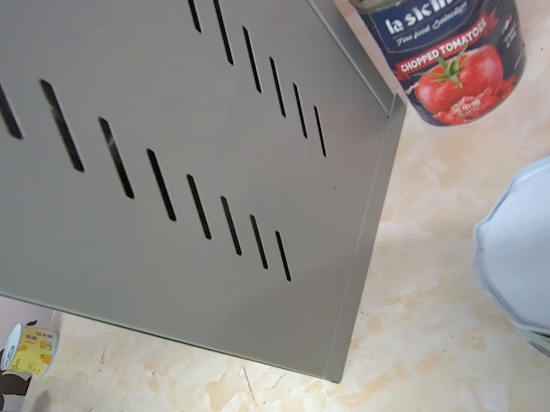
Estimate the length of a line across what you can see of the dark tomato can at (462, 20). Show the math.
True size ~ 8.1 cm
Edges: (377, 45), (516, 6)
Apparent size = sqrt((516 - 377)**2 + (45 - 6)**2) = 144 px
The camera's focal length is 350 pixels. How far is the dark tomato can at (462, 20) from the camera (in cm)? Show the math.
Distance = focal length * true size / apparent size = 350 * 8.1 / 144 = 19.7 cm
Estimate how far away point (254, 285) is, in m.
0.185
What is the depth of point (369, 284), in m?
0.254
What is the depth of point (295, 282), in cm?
20.6
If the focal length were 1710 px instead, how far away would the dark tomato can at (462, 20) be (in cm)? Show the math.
Distance = focal length * true size / apparent size = 1710 * 8.1 / 144 = 96.2 cm
